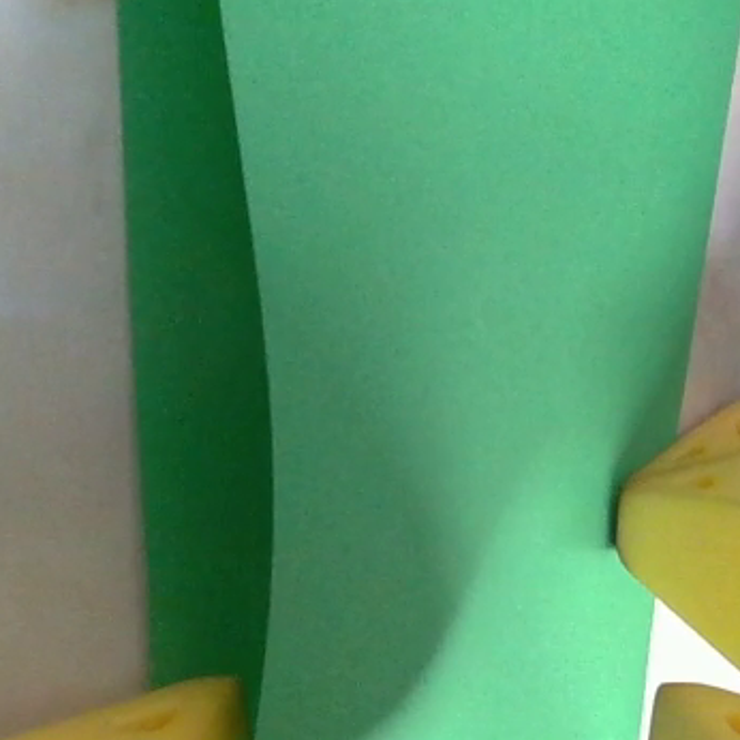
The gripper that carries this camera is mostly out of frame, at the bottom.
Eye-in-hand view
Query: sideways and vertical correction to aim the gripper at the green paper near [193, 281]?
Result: left: 1 inch / up: 2 inches
